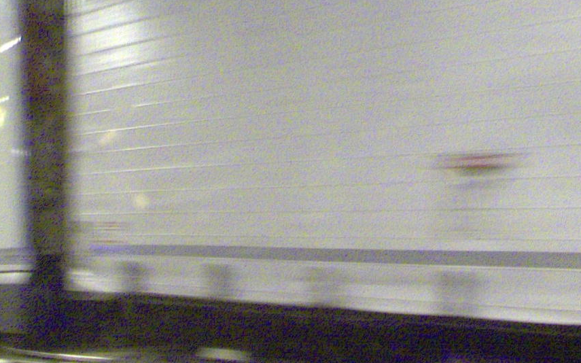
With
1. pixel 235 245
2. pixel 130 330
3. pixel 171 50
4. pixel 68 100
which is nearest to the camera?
pixel 235 245

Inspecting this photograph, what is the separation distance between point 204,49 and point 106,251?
109cm

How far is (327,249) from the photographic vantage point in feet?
8.32

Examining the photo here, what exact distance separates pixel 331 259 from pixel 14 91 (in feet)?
7.42

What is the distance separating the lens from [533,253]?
7.12 feet

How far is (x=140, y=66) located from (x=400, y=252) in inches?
91.1

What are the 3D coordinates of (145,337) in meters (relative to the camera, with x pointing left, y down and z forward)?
(0.74, 0.76, 3.30)

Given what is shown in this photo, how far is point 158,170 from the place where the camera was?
4.11 meters

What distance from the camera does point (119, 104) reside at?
380 cm

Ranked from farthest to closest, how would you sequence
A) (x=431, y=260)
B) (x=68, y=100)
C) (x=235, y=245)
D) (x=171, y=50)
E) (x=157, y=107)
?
(x=157, y=107) → (x=171, y=50) → (x=68, y=100) → (x=235, y=245) → (x=431, y=260)

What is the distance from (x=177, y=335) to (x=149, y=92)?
1425mm

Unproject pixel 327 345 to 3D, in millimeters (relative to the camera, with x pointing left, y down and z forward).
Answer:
(-248, 1065, 4429)

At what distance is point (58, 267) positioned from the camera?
11.3 ft

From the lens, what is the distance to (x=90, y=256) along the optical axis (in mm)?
3347

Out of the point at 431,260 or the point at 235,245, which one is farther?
the point at 235,245

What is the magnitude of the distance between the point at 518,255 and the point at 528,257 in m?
0.03

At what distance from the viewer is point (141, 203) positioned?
13.1ft

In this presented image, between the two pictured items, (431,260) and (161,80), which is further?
(161,80)

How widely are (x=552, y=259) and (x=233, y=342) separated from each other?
1.63m

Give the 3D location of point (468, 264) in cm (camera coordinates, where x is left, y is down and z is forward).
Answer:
(-60, 27, 226)

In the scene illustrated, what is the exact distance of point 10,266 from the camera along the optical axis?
365cm

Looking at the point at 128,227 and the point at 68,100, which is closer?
the point at 68,100

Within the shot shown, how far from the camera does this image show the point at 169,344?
12.6 ft
